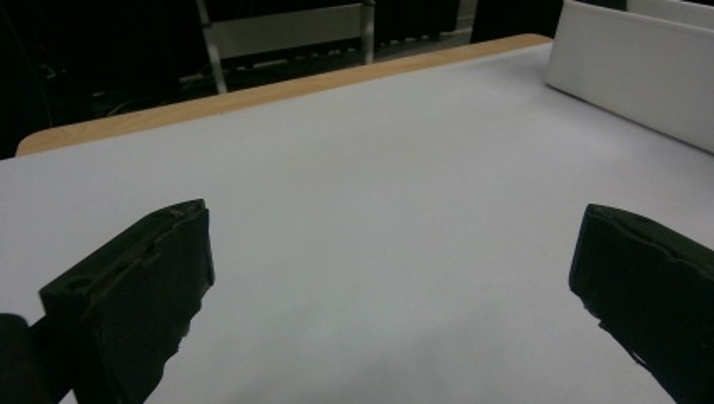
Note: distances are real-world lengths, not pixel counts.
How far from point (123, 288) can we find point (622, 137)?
1.389 ft

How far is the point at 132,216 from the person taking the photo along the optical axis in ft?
0.86

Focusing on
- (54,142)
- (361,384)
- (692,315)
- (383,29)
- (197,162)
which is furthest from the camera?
(383,29)

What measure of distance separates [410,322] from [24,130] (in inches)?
54.44

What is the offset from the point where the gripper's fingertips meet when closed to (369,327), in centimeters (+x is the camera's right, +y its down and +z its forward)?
(-0.3, 6.2, 8.6)

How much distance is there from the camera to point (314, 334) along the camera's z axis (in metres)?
0.20

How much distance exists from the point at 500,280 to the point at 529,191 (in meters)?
0.10

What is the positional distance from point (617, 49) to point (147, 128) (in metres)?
0.49

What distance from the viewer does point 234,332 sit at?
19.5 cm

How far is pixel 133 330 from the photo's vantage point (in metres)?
0.06

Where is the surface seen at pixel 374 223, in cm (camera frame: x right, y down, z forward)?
(1.4, 1.5, 26.0)

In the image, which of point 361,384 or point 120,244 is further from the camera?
point 361,384

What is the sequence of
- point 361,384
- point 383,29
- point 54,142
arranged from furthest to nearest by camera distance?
1. point 383,29
2. point 54,142
3. point 361,384

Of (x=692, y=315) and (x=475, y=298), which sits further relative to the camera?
(x=475, y=298)

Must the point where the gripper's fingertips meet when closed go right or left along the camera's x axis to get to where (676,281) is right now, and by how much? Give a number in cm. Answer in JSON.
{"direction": "right", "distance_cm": 4.7}

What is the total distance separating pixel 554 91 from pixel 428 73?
0.15m

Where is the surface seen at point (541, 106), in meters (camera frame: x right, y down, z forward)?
(0.205, -0.105, 0.401)

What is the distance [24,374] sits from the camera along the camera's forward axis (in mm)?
46

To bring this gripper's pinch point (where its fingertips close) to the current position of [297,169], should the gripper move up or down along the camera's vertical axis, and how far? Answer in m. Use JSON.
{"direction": "up", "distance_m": 0.034}

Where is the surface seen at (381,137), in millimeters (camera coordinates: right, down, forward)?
(25, -62, 351)

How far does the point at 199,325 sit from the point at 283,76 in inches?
78.02

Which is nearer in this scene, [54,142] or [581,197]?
[581,197]

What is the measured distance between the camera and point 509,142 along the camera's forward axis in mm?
344

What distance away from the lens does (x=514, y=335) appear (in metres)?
0.20

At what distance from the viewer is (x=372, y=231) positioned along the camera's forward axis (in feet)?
0.83

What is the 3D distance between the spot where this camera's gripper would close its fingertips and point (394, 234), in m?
0.14

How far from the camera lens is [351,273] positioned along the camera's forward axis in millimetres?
226
